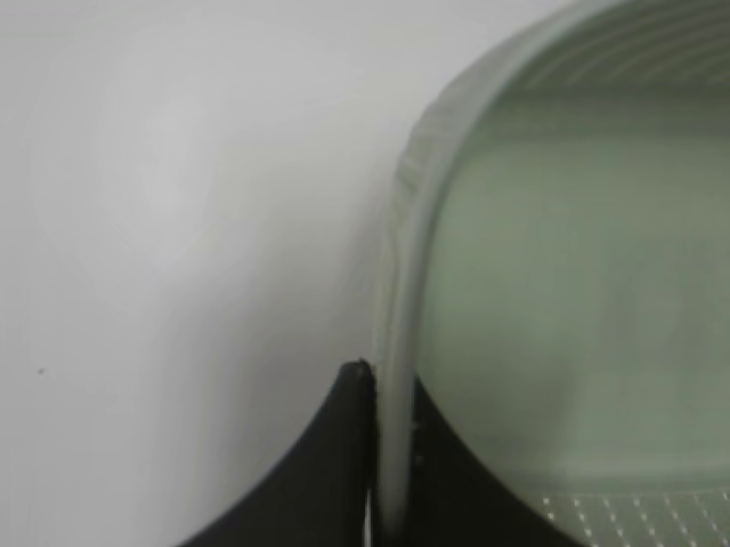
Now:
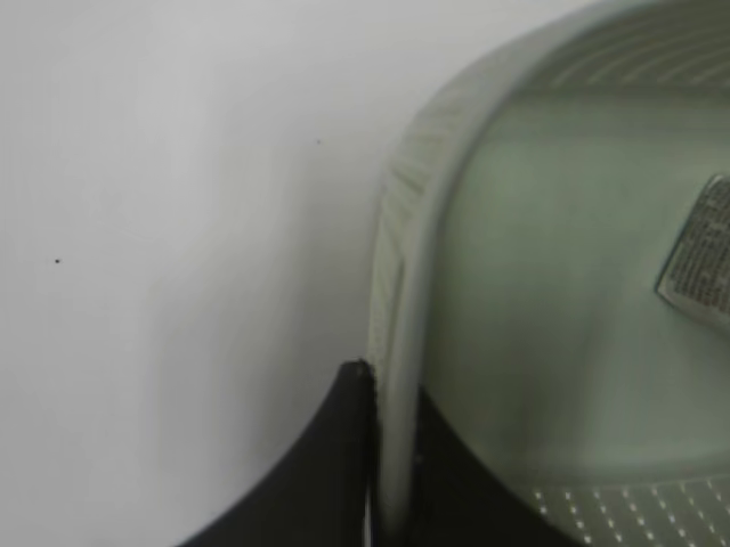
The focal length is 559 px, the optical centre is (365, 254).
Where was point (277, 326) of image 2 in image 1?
[230, 407]
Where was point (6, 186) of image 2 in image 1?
[18, 298]
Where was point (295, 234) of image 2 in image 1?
[247, 333]
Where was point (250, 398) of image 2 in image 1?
[205, 468]
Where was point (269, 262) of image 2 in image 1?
[225, 355]
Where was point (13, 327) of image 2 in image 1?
[13, 411]
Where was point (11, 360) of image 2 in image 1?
[10, 438]
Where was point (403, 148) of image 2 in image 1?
[331, 267]
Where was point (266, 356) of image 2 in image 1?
[220, 432]
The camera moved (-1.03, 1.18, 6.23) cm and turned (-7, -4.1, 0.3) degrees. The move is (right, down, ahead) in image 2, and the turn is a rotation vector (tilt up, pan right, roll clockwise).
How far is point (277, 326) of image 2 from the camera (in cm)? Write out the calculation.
In image 1: (230, 407)
Lens distortion: small
Corrected for the turn = (230, 407) rotated by (7, 4.1, -0.3) degrees = (275, 335)
Parallax in y = 335 - 326 = 9 px, too small to triangulate
Estimated depth ≈ 20.7 cm
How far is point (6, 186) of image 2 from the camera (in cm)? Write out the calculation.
In image 1: (18, 298)
Lens distortion: small
Corrected for the turn = (18, 298) rotated by (7, 4.1, -0.3) degrees = (72, 231)
Parallax in x = 72 - 6 = 66 px
Pixels from centre = 72 - 365 = -293 px
Depth = (focal length * move right - pixels from centre * move ahead) / parallax = (559 * (-1.03) - (-293) * 6.23) / 66 = (-575.77 - (-1825.39)) / 66 = 1249.62 / 66 = 18.9 cm
